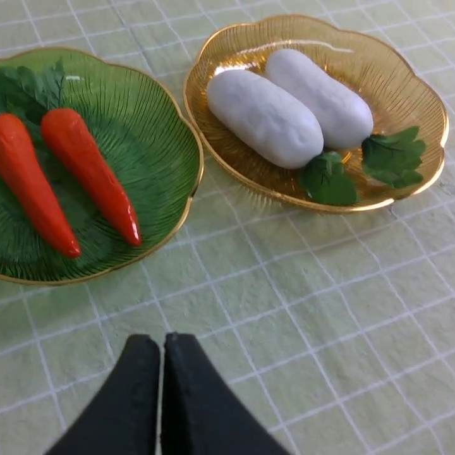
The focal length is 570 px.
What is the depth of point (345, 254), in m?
0.494
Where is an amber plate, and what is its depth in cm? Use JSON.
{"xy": [354, 57], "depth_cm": 60.0}
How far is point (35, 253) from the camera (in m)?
0.462
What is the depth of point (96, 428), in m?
0.080
